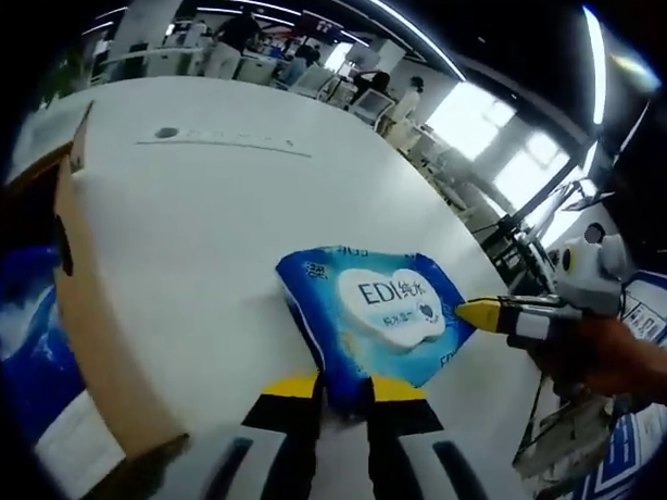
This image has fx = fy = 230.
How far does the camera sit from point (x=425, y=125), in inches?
Roughly 149.6 inches.

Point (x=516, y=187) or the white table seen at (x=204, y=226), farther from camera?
Point (x=516, y=187).

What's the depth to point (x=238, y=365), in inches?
Roughly 4.8 inches.

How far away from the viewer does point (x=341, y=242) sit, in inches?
Roughly 9.8 inches.

